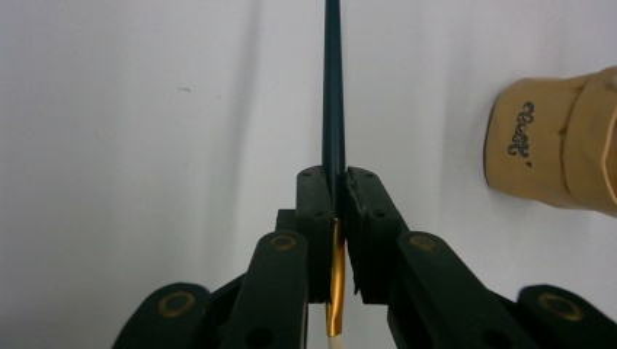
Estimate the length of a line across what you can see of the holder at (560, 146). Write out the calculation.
Physical span ≈ 7.2 cm
Edge pixels: (550, 79), (550, 204)
Span in the image = 204 - 79 = 125 px
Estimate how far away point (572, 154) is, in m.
0.155
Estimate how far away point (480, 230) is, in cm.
22.0
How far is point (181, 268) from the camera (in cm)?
18.2
